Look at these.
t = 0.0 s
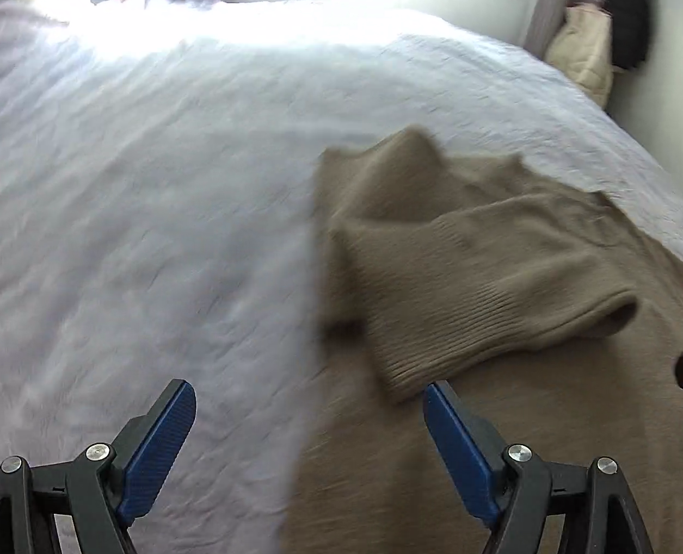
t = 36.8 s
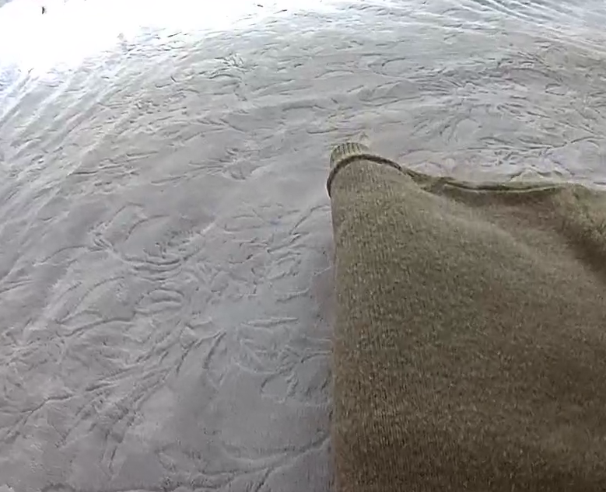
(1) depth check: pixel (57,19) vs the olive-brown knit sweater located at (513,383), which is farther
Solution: pixel (57,19)
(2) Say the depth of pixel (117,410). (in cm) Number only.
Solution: 21.4
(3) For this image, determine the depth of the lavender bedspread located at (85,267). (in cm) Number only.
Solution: 30.8
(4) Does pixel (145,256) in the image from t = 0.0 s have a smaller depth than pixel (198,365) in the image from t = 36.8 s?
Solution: yes
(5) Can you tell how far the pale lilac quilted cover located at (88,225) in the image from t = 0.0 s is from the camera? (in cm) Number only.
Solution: 18.0
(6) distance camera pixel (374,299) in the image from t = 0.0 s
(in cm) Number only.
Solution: 15.2
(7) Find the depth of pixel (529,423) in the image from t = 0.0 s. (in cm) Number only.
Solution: 12.4
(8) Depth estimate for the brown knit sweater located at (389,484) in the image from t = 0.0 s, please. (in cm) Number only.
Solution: 10.4
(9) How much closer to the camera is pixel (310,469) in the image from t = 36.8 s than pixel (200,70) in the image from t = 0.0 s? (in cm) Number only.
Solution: 20.4
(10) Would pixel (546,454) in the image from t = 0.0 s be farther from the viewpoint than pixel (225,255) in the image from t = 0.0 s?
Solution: no
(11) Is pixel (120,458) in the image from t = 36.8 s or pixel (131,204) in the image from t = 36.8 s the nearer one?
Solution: pixel (120,458) in the image from t = 36.8 s
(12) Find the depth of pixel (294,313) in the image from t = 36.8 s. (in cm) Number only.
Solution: 24.3
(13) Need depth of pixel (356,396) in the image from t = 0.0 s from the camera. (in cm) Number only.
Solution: 12.4
